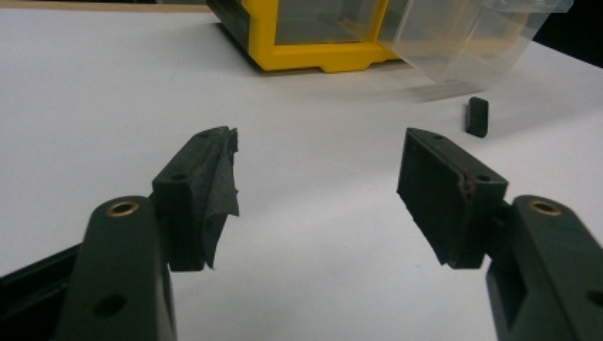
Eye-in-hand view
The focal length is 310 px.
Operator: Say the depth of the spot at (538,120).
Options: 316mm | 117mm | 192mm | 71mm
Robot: 316mm
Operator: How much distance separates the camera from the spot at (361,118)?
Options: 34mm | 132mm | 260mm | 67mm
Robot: 260mm
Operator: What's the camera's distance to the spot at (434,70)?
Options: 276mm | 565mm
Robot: 276mm
